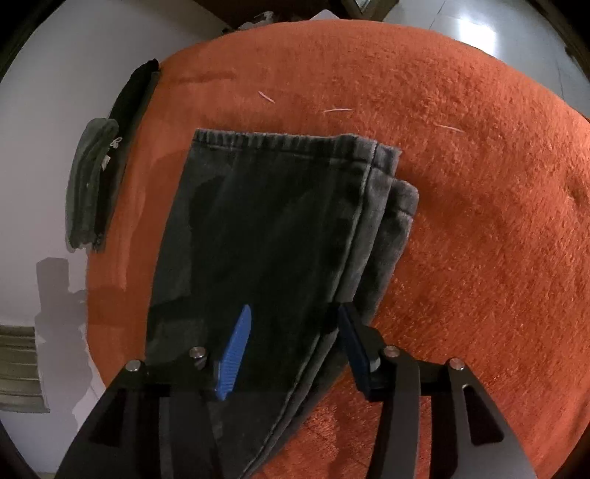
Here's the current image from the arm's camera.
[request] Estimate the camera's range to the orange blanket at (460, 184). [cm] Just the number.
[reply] 10.5
